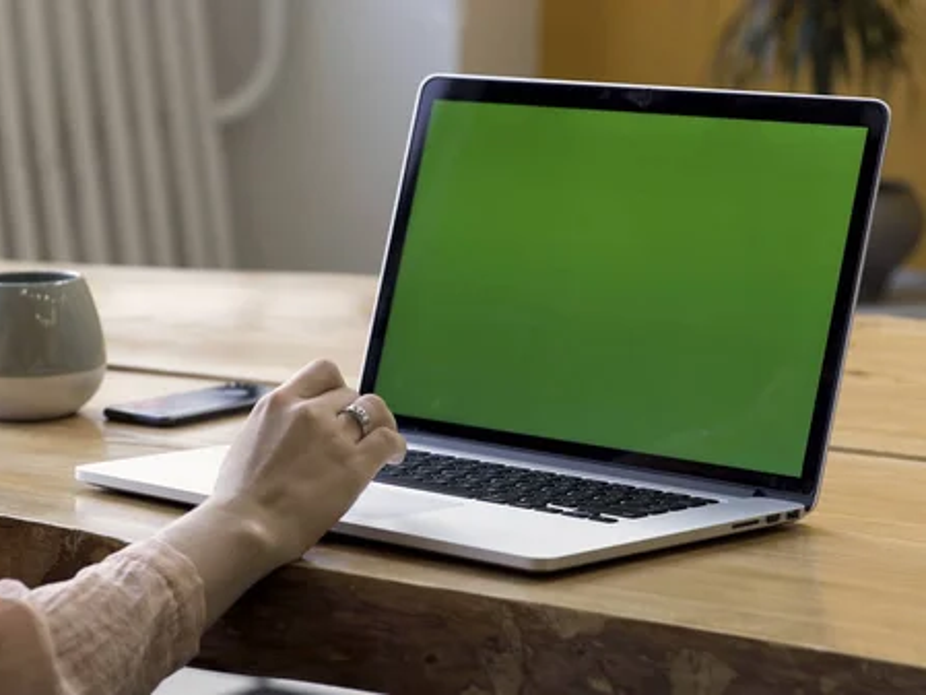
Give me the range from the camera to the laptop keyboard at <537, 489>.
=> Maybe 1.808m.
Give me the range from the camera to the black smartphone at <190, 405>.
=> Maybe 2.075m.
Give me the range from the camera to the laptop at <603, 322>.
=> Maybe 1.887m.
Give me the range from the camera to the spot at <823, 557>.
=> Maybe 1.693m.
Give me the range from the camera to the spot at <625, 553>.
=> Maybe 1.687m.
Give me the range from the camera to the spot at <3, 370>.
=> Maybe 2.044m.
